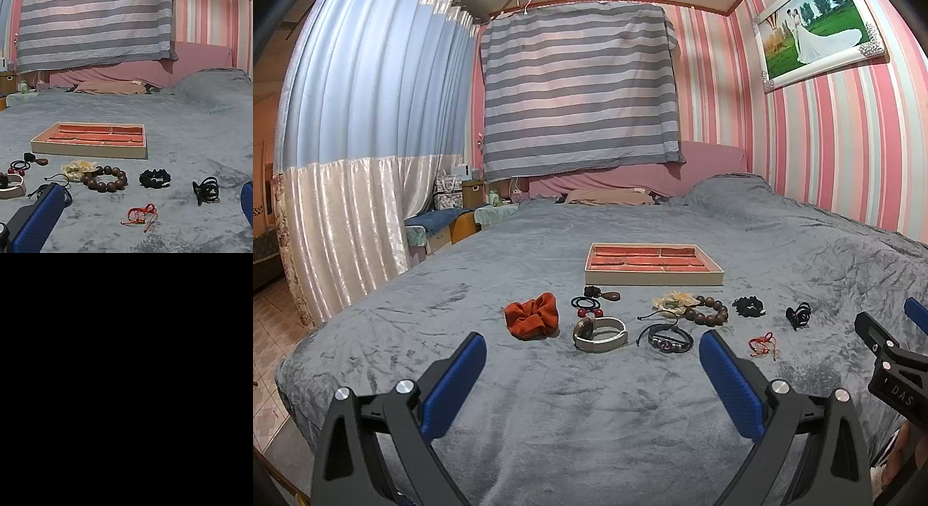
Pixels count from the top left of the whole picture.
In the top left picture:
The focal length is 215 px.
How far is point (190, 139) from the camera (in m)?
0.750
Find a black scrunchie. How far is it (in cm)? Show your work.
Location: (155, 178)
Endpoints: (139, 178), (171, 178)
Apparent size = 171 - 139 = 32 px
True size ~ 6.9 cm
Distance = focal length * true size / apparent size = 215 * 6.9 / 32 = 46.4 cm
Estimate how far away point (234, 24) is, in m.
2.145
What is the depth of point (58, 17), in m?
1.959
